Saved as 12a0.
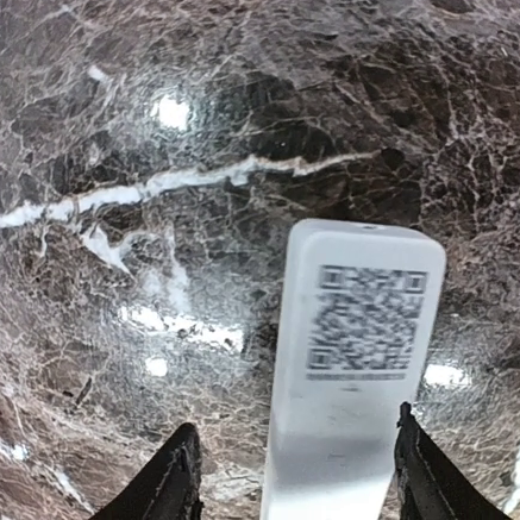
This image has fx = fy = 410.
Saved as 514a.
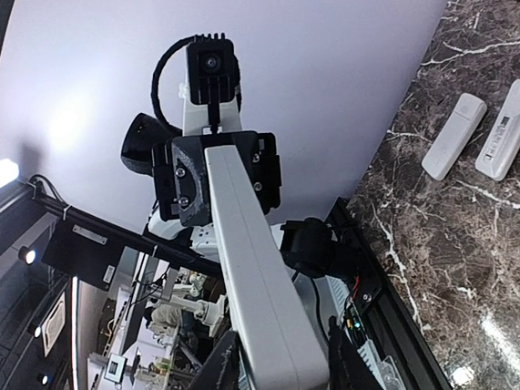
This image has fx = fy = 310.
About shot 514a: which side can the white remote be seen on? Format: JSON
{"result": "right"}
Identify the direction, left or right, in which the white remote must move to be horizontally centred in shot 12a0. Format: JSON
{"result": "left"}
